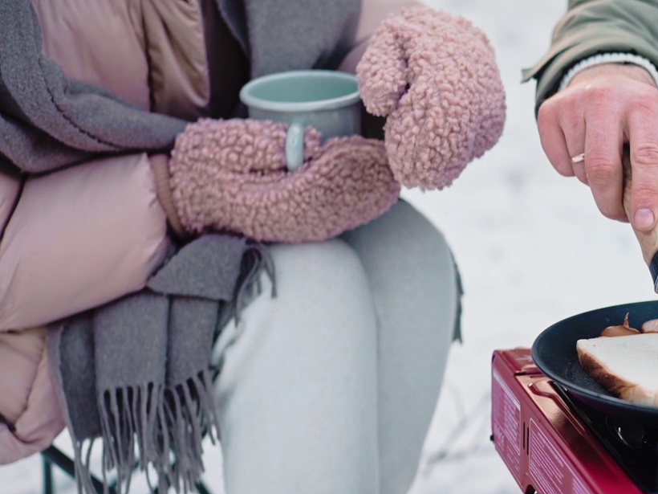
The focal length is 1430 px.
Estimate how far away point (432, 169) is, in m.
1.020
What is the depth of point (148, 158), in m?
1.044
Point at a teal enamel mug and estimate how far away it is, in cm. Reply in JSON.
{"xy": [305, 105], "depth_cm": 105.0}
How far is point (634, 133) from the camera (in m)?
0.939
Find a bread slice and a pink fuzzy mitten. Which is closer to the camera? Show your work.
Bread slice: at (657, 366), depth ~ 88.4 cm
Pink fuzzy mitten: at (270, 191), depth ~ 103.9 cm
Comparison: 88.4 < 103.9
Closer: bread slice
